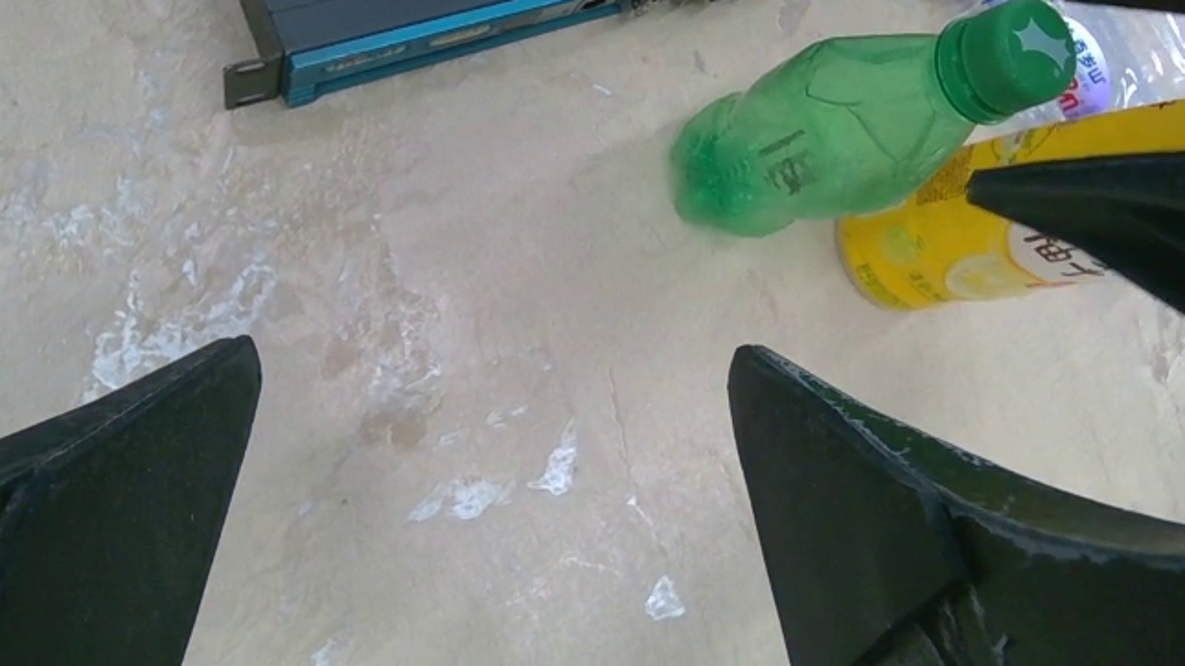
- If you set the green bottle next to the dark green cap at 1005,48 on a table, which would be smaller?
A: the green bottle B: the dark green cap
- B
- Locate the green bottle first; is the dark green cap at 1005,48 on its left or right side in the image?
A: left B: right
- B
